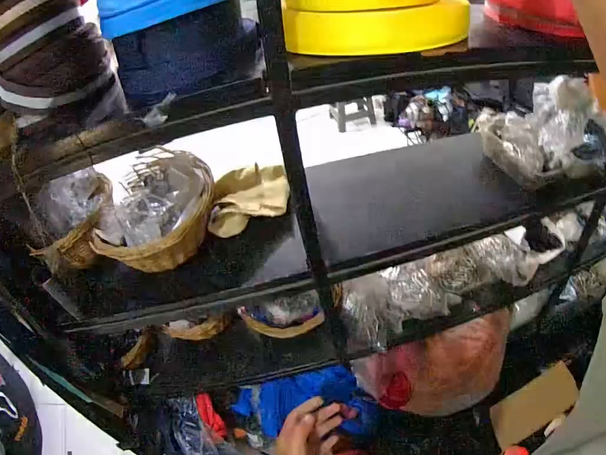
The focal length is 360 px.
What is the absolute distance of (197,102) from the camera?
305mm

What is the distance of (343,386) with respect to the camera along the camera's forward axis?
0.709m

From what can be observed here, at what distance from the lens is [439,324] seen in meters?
0.691

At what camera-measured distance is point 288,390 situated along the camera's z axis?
716 millimetres

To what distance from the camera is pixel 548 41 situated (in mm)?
343

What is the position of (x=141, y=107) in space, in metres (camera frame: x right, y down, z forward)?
(-0.159, -0.106, 0.306)

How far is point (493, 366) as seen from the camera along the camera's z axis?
752 millimetres

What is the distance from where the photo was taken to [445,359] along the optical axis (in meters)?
0.715

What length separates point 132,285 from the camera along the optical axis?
1.928 feet

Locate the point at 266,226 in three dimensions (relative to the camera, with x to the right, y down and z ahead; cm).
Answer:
(-5.6, -0.2, 54.7)

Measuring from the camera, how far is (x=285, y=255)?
1.702 feet
